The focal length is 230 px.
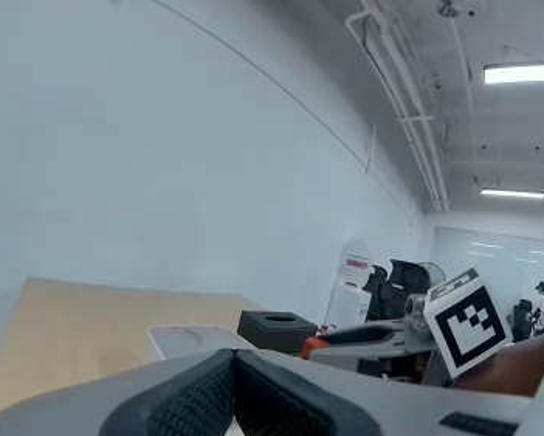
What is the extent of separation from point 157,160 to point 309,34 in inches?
66.24

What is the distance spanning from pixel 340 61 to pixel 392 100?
0.62 metres

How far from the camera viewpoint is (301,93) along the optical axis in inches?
64.19

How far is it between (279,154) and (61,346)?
4.705 feet

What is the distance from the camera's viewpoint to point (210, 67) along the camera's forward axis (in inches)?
43.07

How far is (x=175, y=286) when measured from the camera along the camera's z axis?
1.03 metres

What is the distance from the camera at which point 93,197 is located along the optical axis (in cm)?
75.1

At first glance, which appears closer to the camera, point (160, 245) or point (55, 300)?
point (55, 300)

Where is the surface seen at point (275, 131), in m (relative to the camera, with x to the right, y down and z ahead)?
(0.028, -0.549, 1.453)

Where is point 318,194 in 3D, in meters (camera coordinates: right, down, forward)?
(0.362, -0.181, 1.833)

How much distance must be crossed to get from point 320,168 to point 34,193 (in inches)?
69.48

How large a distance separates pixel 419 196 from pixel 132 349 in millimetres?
4934

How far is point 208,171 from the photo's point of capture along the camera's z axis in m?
1.13

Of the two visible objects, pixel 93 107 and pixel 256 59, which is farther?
pixel 256 59

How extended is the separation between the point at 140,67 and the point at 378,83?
289.9 centimetres

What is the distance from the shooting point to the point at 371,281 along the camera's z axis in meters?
2.19

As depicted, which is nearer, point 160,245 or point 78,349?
point 78,349

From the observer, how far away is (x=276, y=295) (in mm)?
1563

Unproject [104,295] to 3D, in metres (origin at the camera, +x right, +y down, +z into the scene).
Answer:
(-0.588, 0.274, 0.672)

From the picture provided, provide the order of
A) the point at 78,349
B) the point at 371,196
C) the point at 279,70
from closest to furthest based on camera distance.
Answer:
the point at 78,349 → the point at 279,70 → the point at 371,196

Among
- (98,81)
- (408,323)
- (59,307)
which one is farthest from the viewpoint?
(98,81)

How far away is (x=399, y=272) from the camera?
1466 millimetres

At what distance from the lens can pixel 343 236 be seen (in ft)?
7.09
